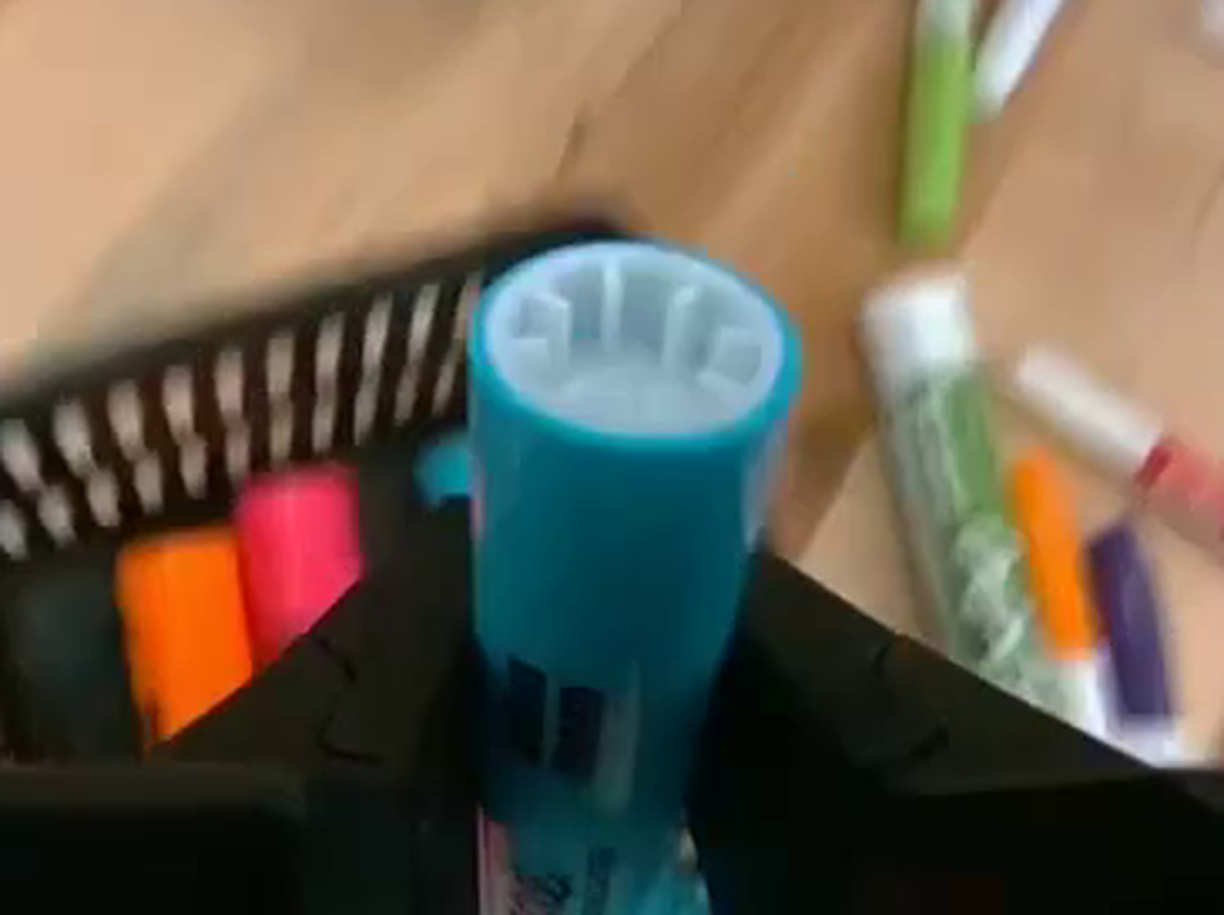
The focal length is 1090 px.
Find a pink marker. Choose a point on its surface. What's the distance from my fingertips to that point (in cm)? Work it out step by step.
Where the fingertips would meet: pixel (573, 553), depth ~ 11.0 cm
Pink marker: pixel (300, 517), depth ~ 16.0 cm
Ahead = object depth - fingertip depth = 16.0 - 11.0 = 5.0 cm
Right of the fingertips ~ -3.6 cm
Down from the fingertips ~ 0.4 cm
Distance = sqrt(ahead**2 + right**2 + down**2) = sqrt(5.0**2 + (-3.6)**2 + 0.4**2) = 6.2 cm
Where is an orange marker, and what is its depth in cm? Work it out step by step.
Location: (179, 588)
Edges: (127, 643), (247, 627)
Apparent size = sqrt((247 - 127)**2 + (643 - 627)**2) = 121 px
True size ~ 1.7 cm
Distance = focal length * true size / apparent size = 1090 * 1.7 / 121 = 15.3 cm
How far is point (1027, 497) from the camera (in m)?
0.20
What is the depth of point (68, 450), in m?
0.14
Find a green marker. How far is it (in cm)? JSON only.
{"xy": [940, 95], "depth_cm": 22.2}
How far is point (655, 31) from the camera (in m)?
0.22
